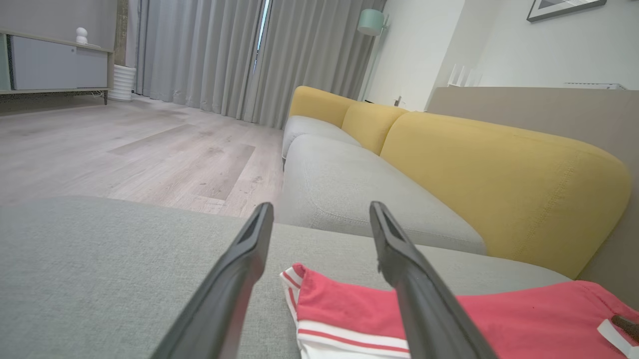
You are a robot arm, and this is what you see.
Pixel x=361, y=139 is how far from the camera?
Roughly 2.02 m.

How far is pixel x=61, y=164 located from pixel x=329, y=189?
Roughly 1.29 m.

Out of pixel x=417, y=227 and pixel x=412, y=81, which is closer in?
Pixel x=417, y=227.

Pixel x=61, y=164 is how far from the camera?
Roughly 1.07 m.

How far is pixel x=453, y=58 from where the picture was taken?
Roughly 1.70 m.

